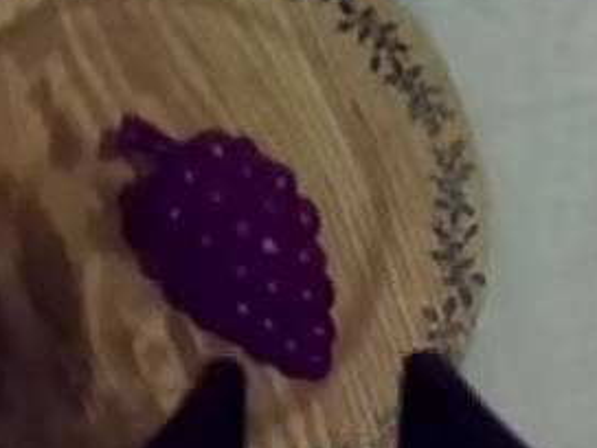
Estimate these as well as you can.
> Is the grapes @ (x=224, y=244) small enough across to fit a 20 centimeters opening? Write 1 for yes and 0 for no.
1
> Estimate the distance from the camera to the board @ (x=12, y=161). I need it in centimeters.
About 39.2 centimeters.
